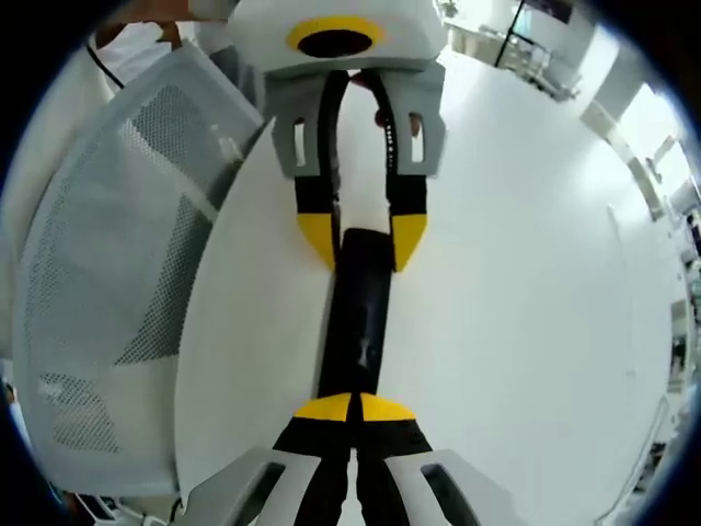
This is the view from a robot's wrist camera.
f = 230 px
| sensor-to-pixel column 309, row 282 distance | 7in |
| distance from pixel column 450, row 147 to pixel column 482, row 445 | 11in |
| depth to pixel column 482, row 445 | 5in |
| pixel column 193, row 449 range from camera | 5in |
